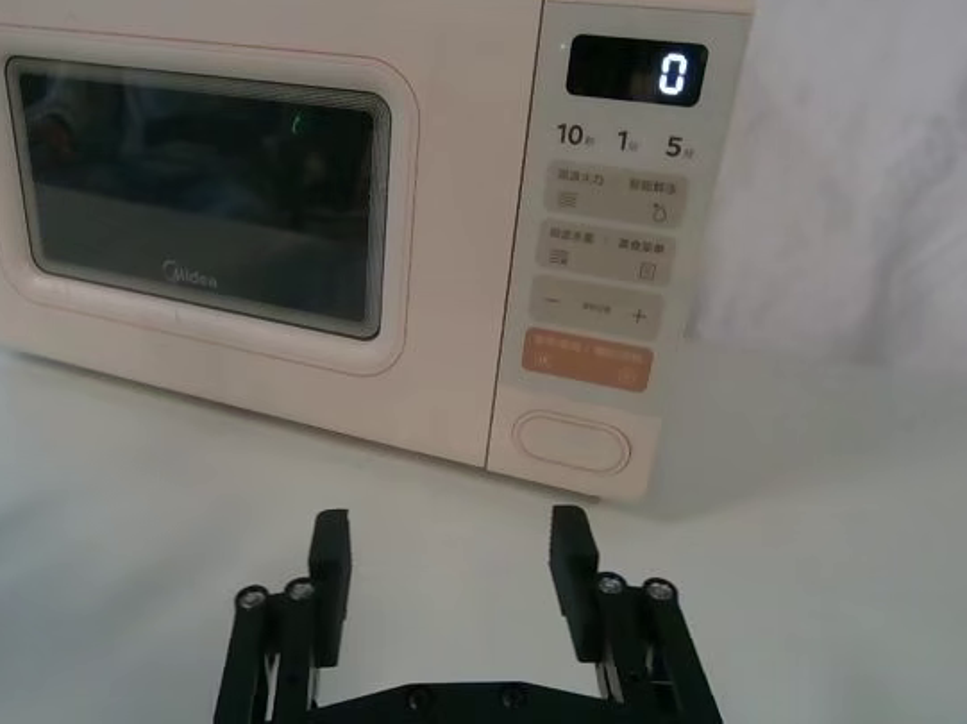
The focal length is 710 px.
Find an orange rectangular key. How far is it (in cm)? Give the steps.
Location: (587, 358)
Edges: (523, 346), (649, 372)
Apparent span = sqrt((649 - 523)^2 + (372 - 346)^2) = 129 px
Physical span ≈ 5.9 cm
Distance = focal length * physical span / apparent span = 710 * 5.9 / 129 = 32.5 cm
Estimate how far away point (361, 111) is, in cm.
32.6
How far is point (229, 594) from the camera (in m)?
0.30
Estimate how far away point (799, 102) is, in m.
0.57
